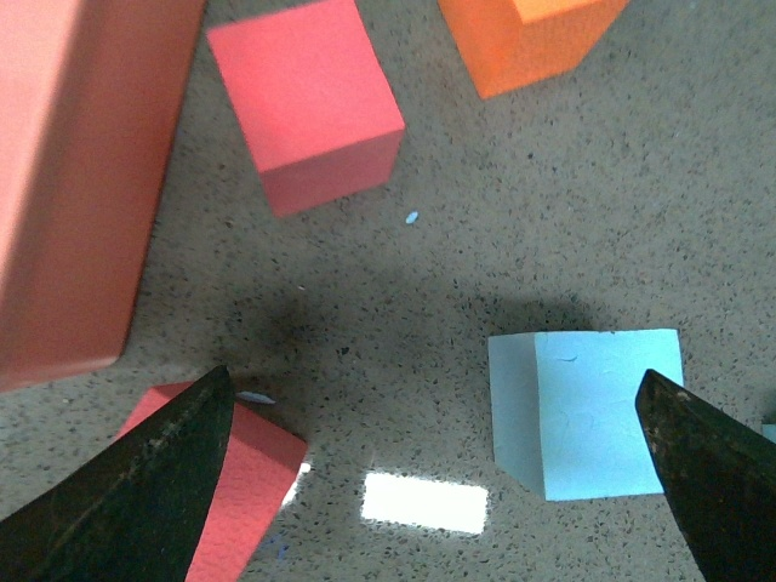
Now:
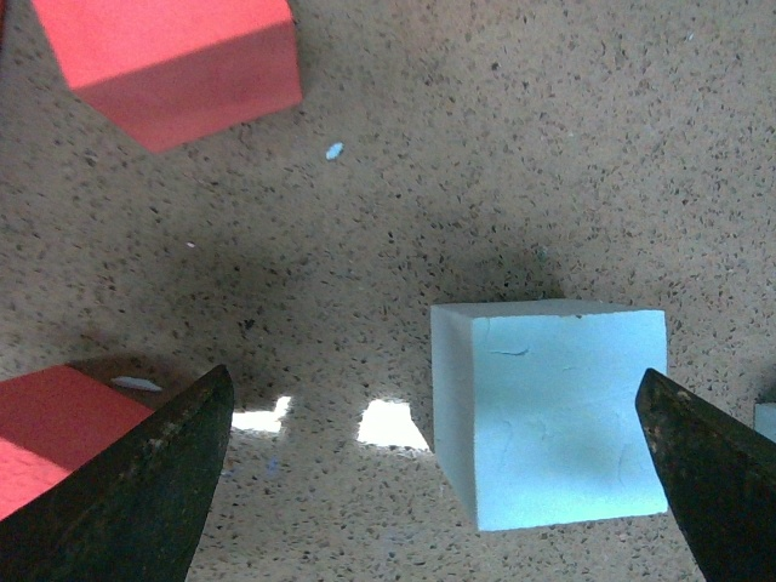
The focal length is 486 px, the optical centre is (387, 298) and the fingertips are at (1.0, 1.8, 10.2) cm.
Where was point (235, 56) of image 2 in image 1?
[361, 150]
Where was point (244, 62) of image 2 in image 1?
[364, 154]
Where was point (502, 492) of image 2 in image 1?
[563, 469]
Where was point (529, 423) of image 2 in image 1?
[581, 414]
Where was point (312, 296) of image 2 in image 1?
[394, 329]
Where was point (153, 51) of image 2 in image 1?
[312, 147]
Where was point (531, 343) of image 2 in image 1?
[578, 352]
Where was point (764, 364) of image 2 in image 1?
[765, 390]
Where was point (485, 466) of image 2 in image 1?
[549, 447]
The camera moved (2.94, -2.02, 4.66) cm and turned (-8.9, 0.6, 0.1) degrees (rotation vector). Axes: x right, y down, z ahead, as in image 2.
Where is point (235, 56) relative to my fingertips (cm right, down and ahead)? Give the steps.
In image 1: (361, 150)
Lens distortion: small
Corrected for the turn = (361, 150) rotated by (8.9, -0.6, -0.1) degrees = (354, 63)
Parallax in x = 354 - 235 = 119 px
Pixels from centre = 354 - 387 = -33 px
Depth = (focal length * move right - pixels from centre * move ahead) / parallax = (486 * 2.94 - (-33) * 4.66) / 119 = (1428.84 - (-153.78)) / 119 = 1582.62 / 119 = 13.3 cm
Right of the camera = (x - centre x) * depth / focal length = (235 - 387) * 13.3 / 486 = -4.2 cm
Down from the camera = (y - centre y) * depth / focal length = (56 - 298) * 13.3 / 486 = -6.6 cm
Offset = (right, down, depth) - fingertips = (-4.2, -6.6, 13.3) - (1.0, 1.8, 10.2) = (-5.2, -8.4, 3.1) cm
Between the fingers? no
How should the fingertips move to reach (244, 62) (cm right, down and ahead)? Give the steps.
In image 1: (364, 154)
Lens distortion: small
Corrected for the turn = (364, 154) rotated by (8.9, -0.6, -0.1) degrees = (357, 67)
Parallax in x = 357 - 244 = 113 px
Pixels from centre = 357 - 387 = -30 px
Depth = (focal length * move right - pixels from centre * move ahead) / parallax = (486 * 2.94 - (-30) * 4.66) / 113 = (1428.84 - (-139.8)) / 113 = 1568.64 / 113 = 13.9 cm
Right of the camera = (x - centre x) * depth / focal length = (244 - 387) * 13.9 / 486 = -4.1 cm
Down from the camera = (y - centre y) * depth / focal length = (62 - 298) * 13.9 / 486 = -6.7 cm
Offset = (right, down, depth) - fingertips = (-4.1, -6.7, 13.9) - (1.0, 1.8, 10.2) = (-5.1, -8.5, 3.7) cm
Between the fingers? no
